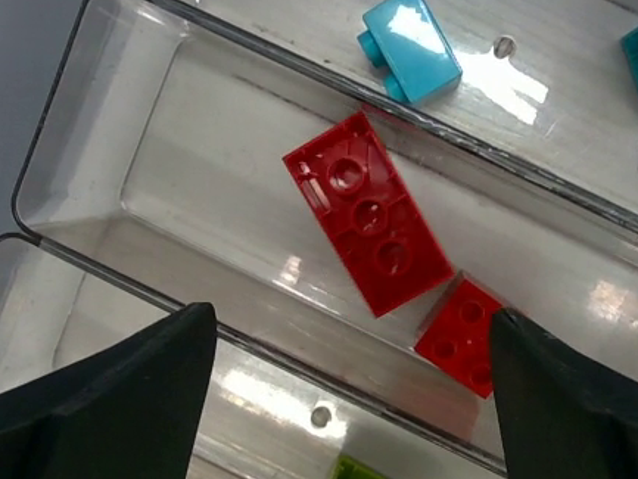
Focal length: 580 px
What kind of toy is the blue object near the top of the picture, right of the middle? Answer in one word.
Block
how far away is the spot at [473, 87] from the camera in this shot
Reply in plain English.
Its depth is about 20.5 cm.
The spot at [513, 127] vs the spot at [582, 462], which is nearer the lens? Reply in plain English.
The spot at [582, 462] is in front.
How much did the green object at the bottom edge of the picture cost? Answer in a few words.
Can't tell from the photo
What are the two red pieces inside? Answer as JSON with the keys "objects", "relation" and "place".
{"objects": "two red pieces", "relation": "in", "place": "clear plastic bin"}
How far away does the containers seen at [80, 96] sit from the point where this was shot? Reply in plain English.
It's about 22.1 cm away.
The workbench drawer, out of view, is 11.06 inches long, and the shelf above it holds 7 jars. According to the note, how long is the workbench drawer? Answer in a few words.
11.06 inches
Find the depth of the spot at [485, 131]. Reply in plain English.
It's about 20.6 cm away.
